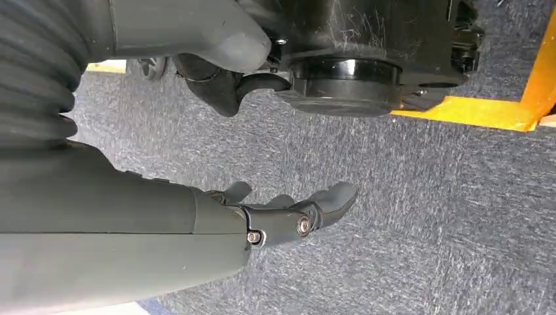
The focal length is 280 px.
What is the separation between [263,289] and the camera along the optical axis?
101.0cm

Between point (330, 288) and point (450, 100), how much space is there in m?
0.625

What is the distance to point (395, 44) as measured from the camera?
234mm

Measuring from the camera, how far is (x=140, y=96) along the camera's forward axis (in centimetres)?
127.9

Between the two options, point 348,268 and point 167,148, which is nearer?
point 348,268

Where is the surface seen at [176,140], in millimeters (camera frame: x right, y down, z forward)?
(-427, -80, 1181)

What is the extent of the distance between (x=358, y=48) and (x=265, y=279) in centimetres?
93.5

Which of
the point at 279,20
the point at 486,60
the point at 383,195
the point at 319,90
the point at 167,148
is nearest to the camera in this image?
the point at 279,20

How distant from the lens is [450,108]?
666 millimetres

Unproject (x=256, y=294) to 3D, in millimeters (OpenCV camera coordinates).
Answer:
(-82, 491, 1029)

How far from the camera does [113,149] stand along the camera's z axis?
1439 millimetres

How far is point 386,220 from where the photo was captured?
76.9cm

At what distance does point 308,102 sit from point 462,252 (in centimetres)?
66.2

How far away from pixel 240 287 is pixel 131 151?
0.818 m

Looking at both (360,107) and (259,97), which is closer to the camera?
(360,107)

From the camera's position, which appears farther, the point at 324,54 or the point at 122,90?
the point at 122,90

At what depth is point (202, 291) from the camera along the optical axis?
117.3cm

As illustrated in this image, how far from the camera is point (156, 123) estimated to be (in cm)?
123.8

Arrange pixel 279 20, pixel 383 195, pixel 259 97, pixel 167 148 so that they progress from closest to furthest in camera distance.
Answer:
pixel 279 20 → pixel 383 195 → pixel 259 97 → pixel 167 148

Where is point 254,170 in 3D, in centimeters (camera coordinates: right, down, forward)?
(-8.5, 3.8, 98.8)

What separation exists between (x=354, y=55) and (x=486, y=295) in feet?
2.440

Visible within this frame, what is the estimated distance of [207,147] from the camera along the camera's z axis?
1.091m

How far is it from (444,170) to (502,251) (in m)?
0.216
